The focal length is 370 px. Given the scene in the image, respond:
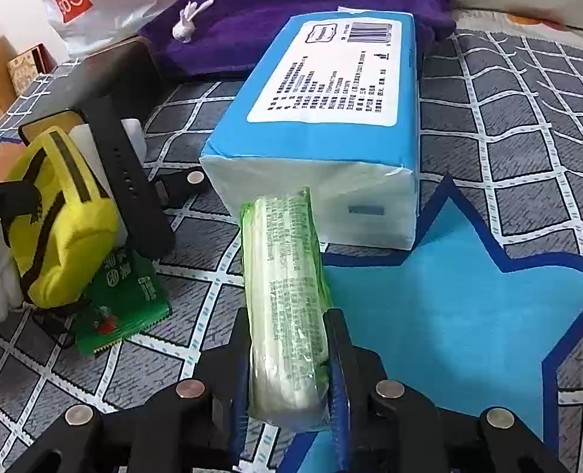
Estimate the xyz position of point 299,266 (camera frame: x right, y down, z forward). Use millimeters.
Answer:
(2, 8, 101)

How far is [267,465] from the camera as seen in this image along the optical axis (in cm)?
11.9

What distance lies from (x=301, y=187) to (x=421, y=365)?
8.6 cm

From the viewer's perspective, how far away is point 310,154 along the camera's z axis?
13.5 cm

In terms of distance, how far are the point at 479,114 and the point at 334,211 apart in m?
0.141

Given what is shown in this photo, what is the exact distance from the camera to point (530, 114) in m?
0.186

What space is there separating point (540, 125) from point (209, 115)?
237 mm

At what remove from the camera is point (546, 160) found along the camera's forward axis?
0.539ft

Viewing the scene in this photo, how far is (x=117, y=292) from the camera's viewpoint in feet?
0.576

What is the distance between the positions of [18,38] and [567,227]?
1150mm

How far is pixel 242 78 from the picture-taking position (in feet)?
0.980

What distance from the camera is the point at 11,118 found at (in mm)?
407

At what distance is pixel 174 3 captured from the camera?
1.379 feet

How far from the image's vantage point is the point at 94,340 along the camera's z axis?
0.164 metres

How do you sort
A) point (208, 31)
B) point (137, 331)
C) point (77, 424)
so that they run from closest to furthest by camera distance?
point (77, 424) → point (137, 331) → point (208, 31)

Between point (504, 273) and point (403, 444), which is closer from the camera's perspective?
point (403, 444)

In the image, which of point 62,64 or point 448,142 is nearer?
point 448,142

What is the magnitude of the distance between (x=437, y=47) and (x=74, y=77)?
325 millimetres

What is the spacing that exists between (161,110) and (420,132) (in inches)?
8.53

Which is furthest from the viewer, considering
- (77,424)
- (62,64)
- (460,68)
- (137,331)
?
(62,64)

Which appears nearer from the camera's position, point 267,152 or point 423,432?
point 423,432

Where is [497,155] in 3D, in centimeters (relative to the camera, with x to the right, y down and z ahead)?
(12.1, -4.7, 18.6)

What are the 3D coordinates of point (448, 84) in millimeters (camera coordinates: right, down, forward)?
(120, -115, 243)
